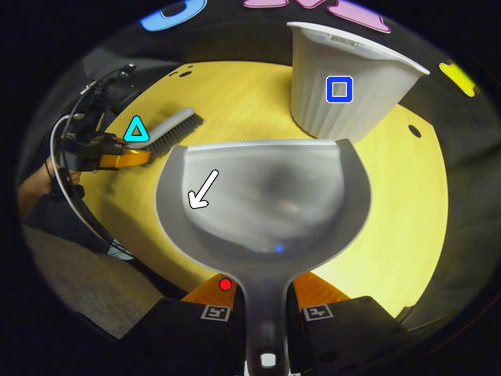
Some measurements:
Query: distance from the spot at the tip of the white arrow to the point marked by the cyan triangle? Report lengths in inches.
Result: 16.0
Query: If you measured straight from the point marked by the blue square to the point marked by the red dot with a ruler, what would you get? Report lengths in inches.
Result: 10.7
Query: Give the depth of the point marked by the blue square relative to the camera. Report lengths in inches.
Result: 6.4
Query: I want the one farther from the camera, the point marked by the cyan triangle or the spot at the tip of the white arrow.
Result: point marked by the cyan triangle
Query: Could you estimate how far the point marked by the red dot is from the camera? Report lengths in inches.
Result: 4.0
